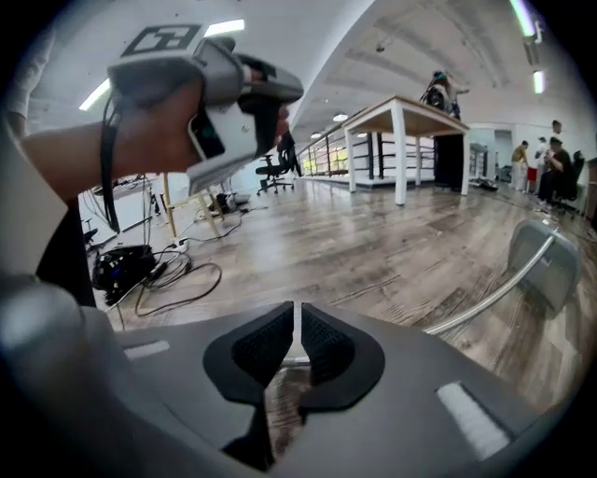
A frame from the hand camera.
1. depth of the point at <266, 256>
60.1 centimeters
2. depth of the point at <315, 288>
38.9 centimeters
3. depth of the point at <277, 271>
49.2 centimeters
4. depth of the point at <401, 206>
98.2 centimeters
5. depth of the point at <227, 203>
178.2 centimeters
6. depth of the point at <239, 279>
47.3 centimeters
